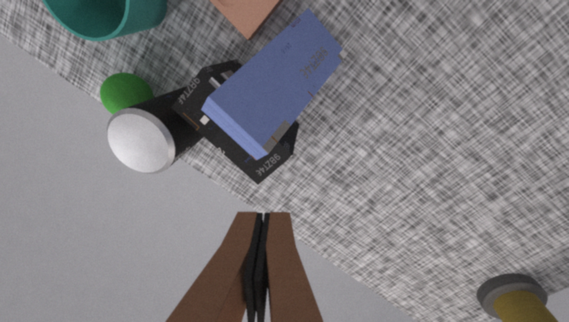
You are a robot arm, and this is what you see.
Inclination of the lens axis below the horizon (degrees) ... 63
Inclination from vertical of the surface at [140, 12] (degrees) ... 9
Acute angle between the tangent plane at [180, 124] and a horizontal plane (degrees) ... 90
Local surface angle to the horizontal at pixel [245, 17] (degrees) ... 0
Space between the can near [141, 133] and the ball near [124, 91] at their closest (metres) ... 0.013
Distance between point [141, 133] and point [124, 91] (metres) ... 0.098
